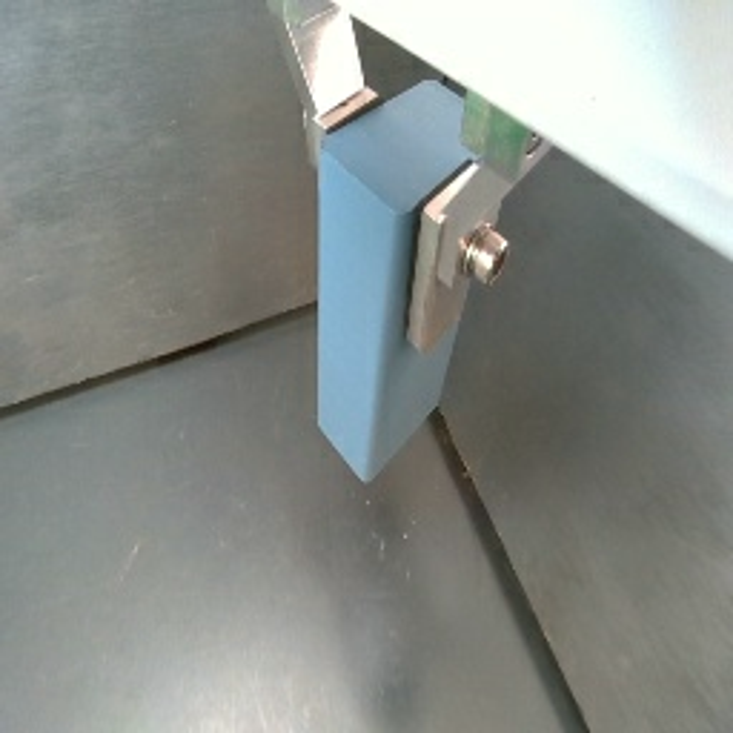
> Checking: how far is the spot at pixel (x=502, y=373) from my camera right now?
0.237 m
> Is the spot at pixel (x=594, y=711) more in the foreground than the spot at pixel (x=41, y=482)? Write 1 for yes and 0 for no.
1
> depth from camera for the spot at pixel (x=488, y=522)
0.238 m
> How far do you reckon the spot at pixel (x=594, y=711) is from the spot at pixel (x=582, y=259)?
0.153 m
